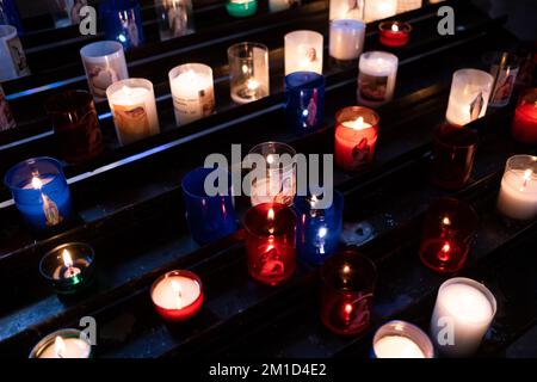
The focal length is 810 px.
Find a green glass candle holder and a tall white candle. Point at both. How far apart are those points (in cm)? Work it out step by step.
Green glass candle holder: at (68, 267), depth ≈ 89.9 cm
Tall white candle: at (462, 316), depth ≈ 89.3 cm
Gap in the image plane ≈ 44.0 cm
Depth gap = 89.9 − 89.3 = 0.6 cm
Distance = √(gap in the image plane² + depth gap²) = √(44.0² + 0.6²) = 44.0 cm
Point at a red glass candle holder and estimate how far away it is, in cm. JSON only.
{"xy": [347, 293], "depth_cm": 87.0}
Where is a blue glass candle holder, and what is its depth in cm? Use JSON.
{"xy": [209, 207], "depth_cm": 92.6}
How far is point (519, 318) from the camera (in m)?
0.986
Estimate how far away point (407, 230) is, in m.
1.029
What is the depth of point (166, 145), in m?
1.048
